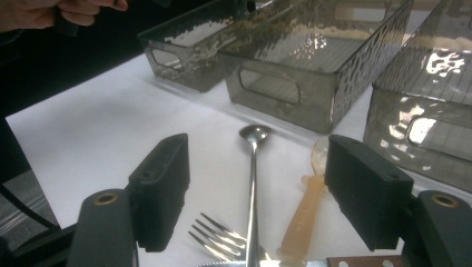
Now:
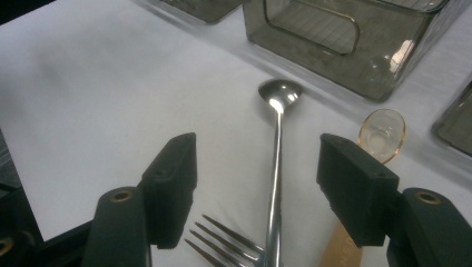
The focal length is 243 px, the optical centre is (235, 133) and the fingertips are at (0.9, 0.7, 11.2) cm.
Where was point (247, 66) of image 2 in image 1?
[231, 118]
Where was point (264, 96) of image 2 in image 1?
[243, 136]
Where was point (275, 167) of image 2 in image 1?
[252, 183]
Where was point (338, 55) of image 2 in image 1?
[292, 104]
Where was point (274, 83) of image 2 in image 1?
[250, 128]
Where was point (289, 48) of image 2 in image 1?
[261, 104]
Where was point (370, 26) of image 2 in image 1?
[305, 84]
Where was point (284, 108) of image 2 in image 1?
[257, 142]
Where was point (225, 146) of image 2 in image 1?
[215, 172]
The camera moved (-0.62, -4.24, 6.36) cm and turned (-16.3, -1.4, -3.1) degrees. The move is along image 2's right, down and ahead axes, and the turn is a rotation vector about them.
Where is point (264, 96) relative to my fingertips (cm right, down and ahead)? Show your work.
Match in image 1: (243, 136)
Lens distortion: small
With the camera's turn undone = (243, 136) rotated by (16.3, 1.4, 3.1) degrees = (251, 66)
Disparity in y = 66 - 96 = -30 px
Pixels from centre = 66 - 133 = -67 px
Depth = (focal length × move down - pixels from centre × move ahead) / disparity = (243 × (-4.24) - (-67) × 6.36) / (-30) = (-1030.32 - (-426.12)) / (-30) = -604.2 / (-30) = 20.1 cm
Right of the camera = (x - centre x) × depth / focal length = (264 - 235) × 20.1 / 243 = 2.4 cm
Down from the camera = (y - centre y) × depth / focal length = (96 - 133) × 20.1 / 243 = -3.1 cm
Offset = (right, down, depth) - fingertips = (2.4, -3.1, 20.1) - (0.9, 0.7, 11.2) = (1.5, -3.8, 8.9) cm
Between the fingers? no
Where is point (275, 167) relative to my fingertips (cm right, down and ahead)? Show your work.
Match in image 1: (252, 183)
Lens distortion: small
With the camera's turn undone = (252, 183) rotated by (16.3, 1.4, 3.1) degrees = (257, 114)
Disparity in y = 114 - 167 = -53 px
Pixels from centre = 114 - 133 = -19 px
Depth = (focal length × move down - pixels from centre × move ahead) / disparity = (243 × (-4.24) - (-19) × 6.36) / (-53) = (-1030.32 - (-120.84)) / (-53) = -909.48 / (-53) = 17.2 cm
Right of the camera = (x - centre x) × depth / focal length = (275 - 235) × 17.2 / 243 = 2.8 cm
Down from the camera = (y - centre y) × depth / focal length = (167 - 133) × 17.2 / 243 = 2.4 cm
Offset = (right, down, depth) - fingertips = (2.8, 2.4, 17.2) - (0.9, 0.7, 11.2) = (1.9, 1.7, 6.0) cm
Between the fingers? no
